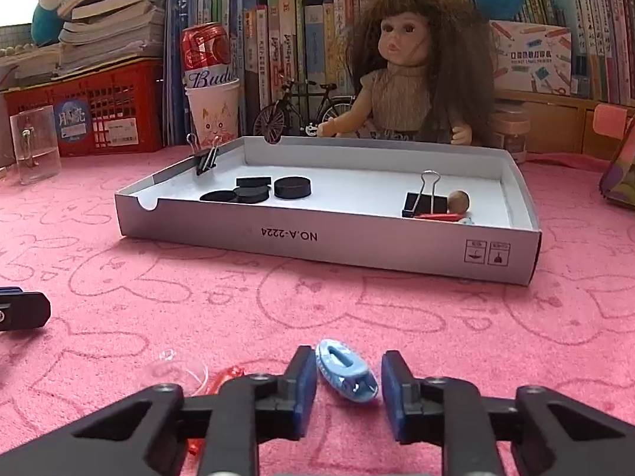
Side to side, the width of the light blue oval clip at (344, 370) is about 1.6 centimetres.
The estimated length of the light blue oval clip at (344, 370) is 3.1 centimetres.
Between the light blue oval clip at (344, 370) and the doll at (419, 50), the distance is 42.5 centimetres.
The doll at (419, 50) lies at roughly 47.3 centimetres from the camera.
